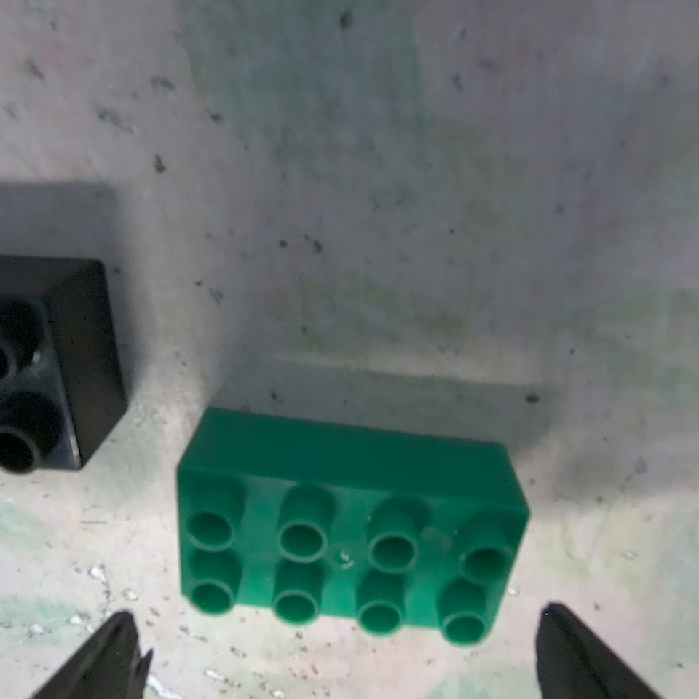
Find a dark green eight-stud lego brick and give the pixel.
349,530
